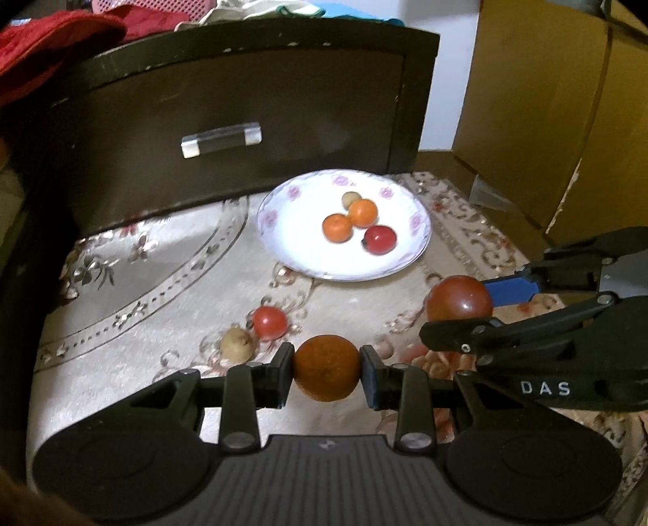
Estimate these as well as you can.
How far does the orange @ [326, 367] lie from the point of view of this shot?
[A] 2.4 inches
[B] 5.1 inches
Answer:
B
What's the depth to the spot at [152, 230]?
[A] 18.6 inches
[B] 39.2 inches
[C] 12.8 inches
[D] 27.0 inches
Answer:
C
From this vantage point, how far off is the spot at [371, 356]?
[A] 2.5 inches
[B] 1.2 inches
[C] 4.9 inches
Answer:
C
